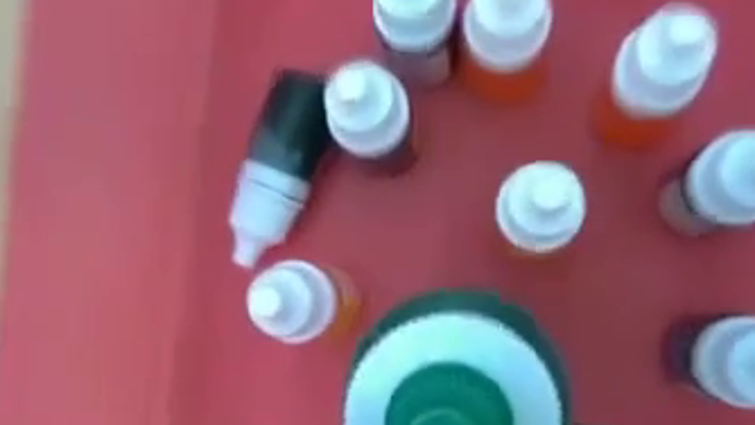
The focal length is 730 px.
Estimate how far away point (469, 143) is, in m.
0.18
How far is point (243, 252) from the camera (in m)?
0.18
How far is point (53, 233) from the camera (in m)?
0.20
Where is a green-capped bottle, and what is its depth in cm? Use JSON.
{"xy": [457, 401], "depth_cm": 8.4}
